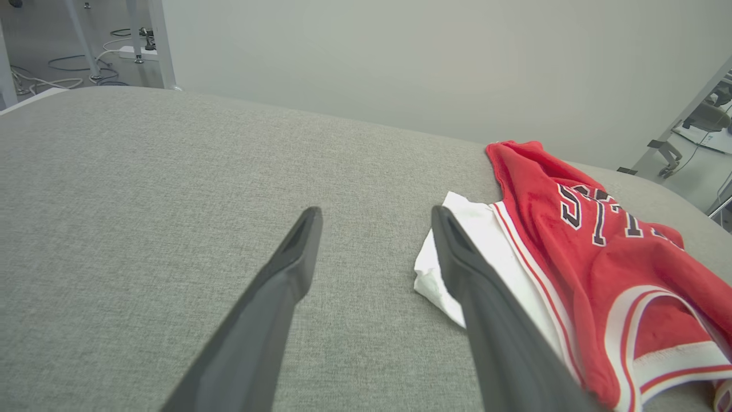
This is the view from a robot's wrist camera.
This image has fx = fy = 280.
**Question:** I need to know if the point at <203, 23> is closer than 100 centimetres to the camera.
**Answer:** yes

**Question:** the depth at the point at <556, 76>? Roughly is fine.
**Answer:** Somewhere near 58 centimetres.

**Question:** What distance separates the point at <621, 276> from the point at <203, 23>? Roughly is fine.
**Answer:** Somewhere around 73 centimetres.

